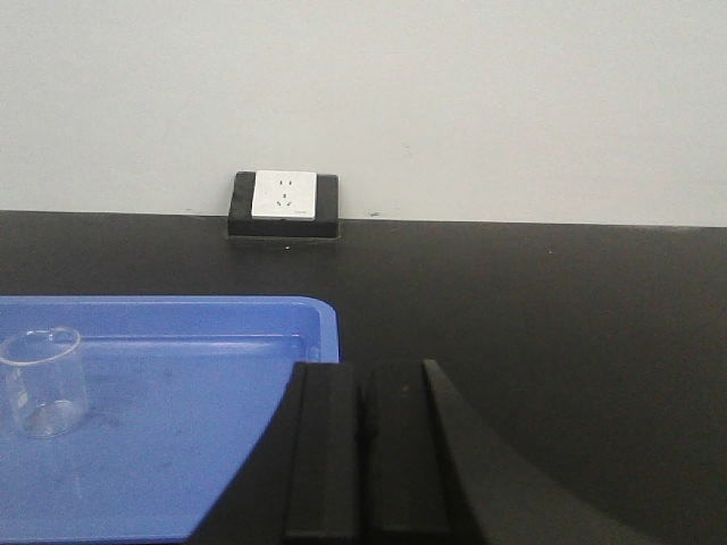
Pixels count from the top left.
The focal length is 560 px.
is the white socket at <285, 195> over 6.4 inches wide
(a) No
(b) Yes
(a) No

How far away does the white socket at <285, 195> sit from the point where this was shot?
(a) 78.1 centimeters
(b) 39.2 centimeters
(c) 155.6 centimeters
(a) 78.1 centimeters

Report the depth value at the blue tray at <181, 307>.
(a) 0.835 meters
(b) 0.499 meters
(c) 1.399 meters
(b) 0.499 meters

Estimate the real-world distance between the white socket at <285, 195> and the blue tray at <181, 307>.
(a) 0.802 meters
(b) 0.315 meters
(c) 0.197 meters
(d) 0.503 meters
(b) 0.315 meters

